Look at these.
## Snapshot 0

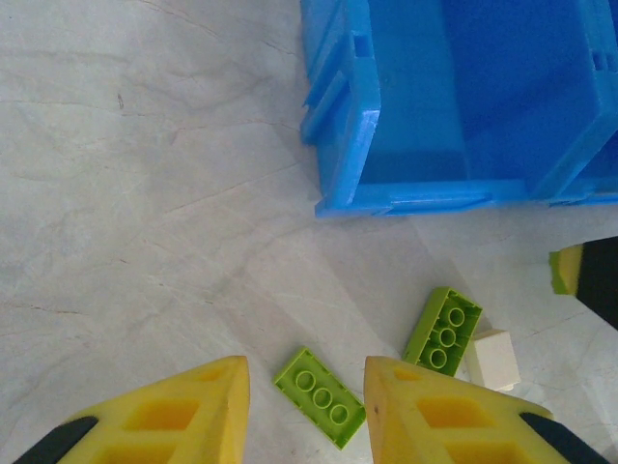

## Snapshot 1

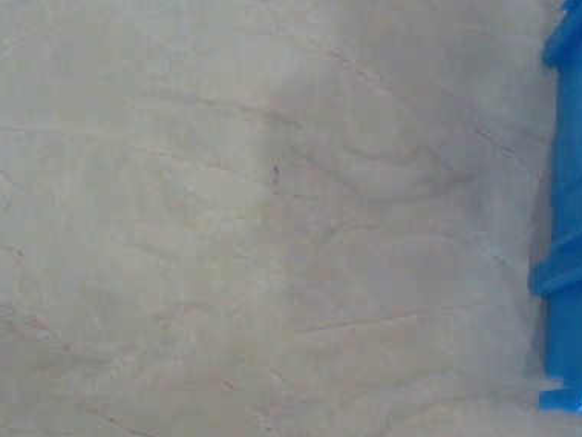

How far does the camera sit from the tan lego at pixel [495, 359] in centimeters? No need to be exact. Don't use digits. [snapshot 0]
Twenty-eight centimetres
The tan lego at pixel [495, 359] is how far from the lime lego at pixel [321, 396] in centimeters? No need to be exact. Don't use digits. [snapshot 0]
Thirteen centimetres
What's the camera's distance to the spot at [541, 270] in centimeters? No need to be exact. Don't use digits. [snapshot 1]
Twenty-nine centimetres
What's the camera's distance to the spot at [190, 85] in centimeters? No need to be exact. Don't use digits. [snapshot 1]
Thirty-three centimetres
